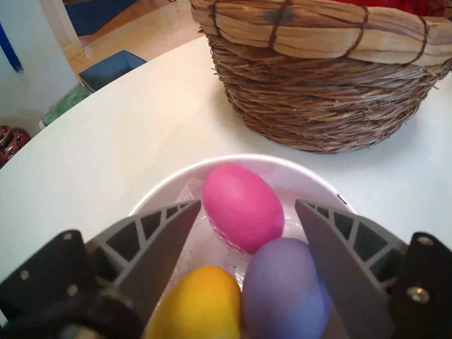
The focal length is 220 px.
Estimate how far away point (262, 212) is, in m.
0.115
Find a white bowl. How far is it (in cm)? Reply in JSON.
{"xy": [272, 164], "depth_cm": 13.7}
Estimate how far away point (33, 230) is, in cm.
15.9
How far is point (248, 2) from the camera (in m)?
0.120
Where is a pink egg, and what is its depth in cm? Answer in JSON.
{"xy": [243, 207], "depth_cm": 11.4}
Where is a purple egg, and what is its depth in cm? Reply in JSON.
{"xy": [284, 295], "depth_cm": 8.6}
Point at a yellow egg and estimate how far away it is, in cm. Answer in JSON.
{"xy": [195, 318], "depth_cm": 8.6}
